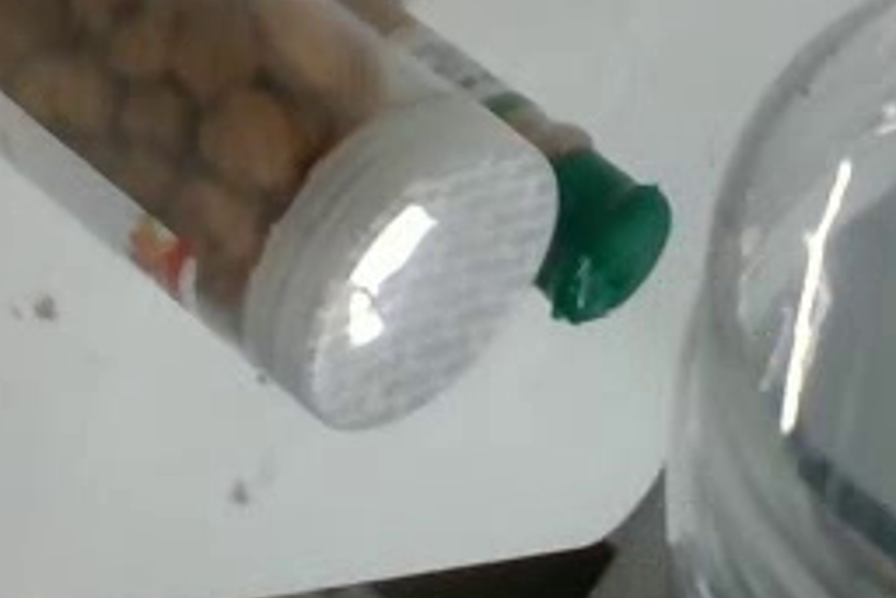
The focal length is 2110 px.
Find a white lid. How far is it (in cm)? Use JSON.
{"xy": [414, 236], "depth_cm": 37.4}
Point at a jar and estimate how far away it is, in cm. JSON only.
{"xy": [302, 187], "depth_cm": 37.1}
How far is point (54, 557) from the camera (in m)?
0.575
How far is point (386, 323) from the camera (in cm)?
38.5
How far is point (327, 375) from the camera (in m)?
0.379
